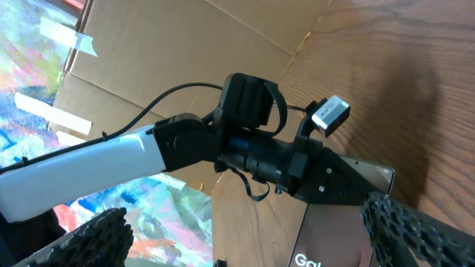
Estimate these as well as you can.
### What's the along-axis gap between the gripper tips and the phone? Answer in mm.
120

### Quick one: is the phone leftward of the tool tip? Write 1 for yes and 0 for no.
0

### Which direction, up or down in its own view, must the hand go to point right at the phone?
down

